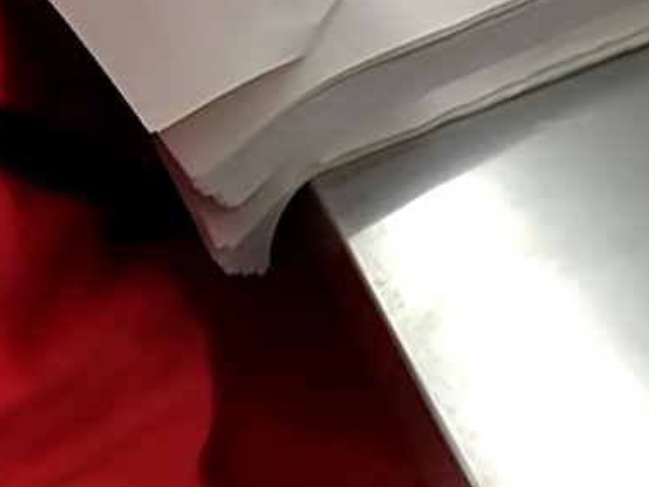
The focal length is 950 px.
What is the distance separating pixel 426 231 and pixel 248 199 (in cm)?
23.4

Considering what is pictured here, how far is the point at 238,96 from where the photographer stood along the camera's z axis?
14.06 inches

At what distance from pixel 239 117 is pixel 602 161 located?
0.861 feet

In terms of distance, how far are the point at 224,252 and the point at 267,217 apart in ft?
0.078

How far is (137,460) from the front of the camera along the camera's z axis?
465 mm

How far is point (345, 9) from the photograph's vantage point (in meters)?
0.375

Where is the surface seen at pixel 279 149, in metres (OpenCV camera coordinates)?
(-0.018, -0.037, 0.387)

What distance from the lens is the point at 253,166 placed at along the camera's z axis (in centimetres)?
38.7

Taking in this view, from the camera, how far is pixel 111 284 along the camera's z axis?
457mm

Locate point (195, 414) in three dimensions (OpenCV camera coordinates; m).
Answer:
(-0.066, 0.087, 0.480)

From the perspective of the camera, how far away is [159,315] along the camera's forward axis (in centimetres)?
47.1

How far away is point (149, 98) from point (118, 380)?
0.169 meters

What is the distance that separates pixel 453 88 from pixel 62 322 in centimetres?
20.5

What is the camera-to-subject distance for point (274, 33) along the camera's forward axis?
1.166 feet

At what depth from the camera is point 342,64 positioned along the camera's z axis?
1.199 feet

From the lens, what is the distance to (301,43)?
362 millimetres

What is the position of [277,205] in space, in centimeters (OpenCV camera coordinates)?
(-1.9, -1.5, 39.8)
